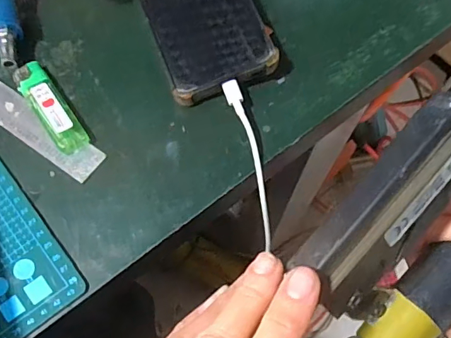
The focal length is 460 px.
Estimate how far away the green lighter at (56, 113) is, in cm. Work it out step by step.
Endpoints: (22, 66), (79, 150)
Real size ≈ 7.2 cm
Apparent size = sqrt((79 - 22)^2 + (150 - 66)^2) = 102 px
Distance = focal length * real size / apparent size = 460 * 7.2 / 102 = 32.5 cm
